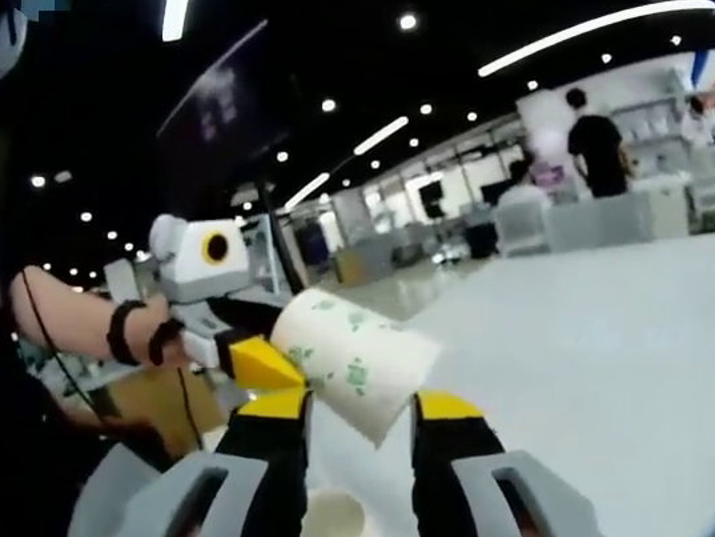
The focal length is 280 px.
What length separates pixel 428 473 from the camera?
0.200 feet

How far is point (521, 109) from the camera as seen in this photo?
12.735 ft

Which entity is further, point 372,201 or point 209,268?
point 372,201

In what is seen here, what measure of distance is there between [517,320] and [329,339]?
56.8 centimetres

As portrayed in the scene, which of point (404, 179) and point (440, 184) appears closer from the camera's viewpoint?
point (440, 184)

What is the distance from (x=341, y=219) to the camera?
19.884 ft

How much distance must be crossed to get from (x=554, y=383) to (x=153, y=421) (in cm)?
212.3

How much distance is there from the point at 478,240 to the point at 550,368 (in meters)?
4.447

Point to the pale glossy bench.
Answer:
(610,343)

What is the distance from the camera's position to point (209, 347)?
0.157m

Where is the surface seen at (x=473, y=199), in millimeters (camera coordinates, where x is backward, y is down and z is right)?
(-5350, -1417, 2372)

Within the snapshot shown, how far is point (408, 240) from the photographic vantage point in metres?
5.994

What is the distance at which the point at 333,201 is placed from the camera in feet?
19.793

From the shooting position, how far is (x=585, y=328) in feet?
1.327

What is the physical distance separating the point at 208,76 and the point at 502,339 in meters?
0.991

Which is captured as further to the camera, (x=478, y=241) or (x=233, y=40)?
(x=478, y=241)

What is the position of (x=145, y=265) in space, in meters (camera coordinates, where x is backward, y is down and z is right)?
(-5.089, -0.055, -4.771)

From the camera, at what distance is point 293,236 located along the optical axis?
6.180m
